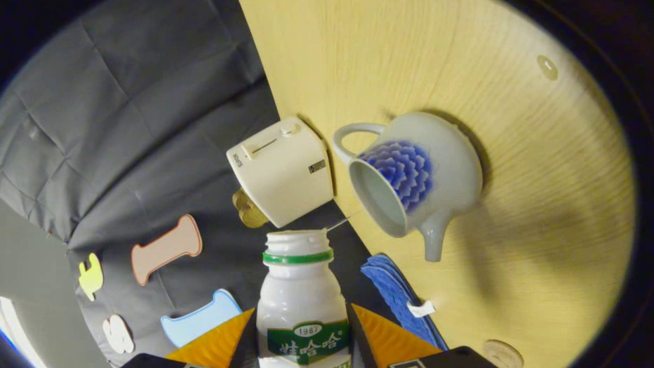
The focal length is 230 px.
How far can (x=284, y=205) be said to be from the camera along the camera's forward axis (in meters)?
0.40

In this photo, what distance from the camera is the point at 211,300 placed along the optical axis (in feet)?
1.48

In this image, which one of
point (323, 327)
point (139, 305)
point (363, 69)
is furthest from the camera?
point (139, 305)

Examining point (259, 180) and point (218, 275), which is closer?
point (259, 180)

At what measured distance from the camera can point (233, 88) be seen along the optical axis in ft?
1.73

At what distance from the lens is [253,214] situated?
1.354 feet

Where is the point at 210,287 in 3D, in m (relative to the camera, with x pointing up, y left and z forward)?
(-0.301, 0.302, 0.468)

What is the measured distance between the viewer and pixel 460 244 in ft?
0.61

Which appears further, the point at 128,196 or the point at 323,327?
the point at 128,196

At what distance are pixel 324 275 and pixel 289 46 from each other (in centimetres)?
30.1

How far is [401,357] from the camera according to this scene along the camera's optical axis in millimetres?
64

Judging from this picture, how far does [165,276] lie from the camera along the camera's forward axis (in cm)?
47.6

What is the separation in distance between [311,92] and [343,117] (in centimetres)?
7.2

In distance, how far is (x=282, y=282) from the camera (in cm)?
10.0

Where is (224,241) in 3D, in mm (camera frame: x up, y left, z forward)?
(-168, 268, 522)

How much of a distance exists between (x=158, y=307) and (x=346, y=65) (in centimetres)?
78.1

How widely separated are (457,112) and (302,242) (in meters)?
0.13

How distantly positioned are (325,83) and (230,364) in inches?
11.21

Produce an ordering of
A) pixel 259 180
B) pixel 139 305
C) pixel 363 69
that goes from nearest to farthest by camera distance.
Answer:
pixel 363 69, pixel 259 180, pixel 139 305

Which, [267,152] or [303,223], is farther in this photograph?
[303,223]

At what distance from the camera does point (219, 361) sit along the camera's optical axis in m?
0.06

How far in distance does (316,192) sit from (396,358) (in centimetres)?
38.4

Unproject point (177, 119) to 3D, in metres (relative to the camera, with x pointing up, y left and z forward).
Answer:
(0.213, 0.384, 0.478)
